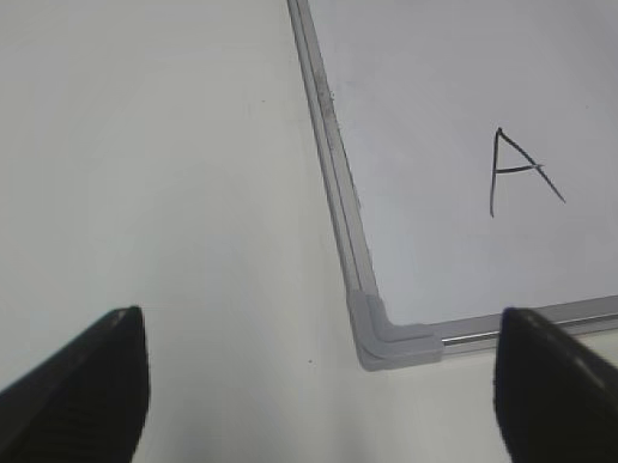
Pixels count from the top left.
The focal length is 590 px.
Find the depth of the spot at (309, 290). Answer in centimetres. 38.5 cm.
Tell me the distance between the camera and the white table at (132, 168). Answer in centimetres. 45.7 cm.
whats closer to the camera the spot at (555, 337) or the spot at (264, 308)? The spot at (555, 337).
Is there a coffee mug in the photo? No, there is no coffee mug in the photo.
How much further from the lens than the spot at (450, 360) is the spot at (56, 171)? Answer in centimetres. 10.7 cm.
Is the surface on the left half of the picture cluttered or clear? The surface on the left is clear, with no objects on it.
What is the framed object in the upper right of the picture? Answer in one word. Whiteboard
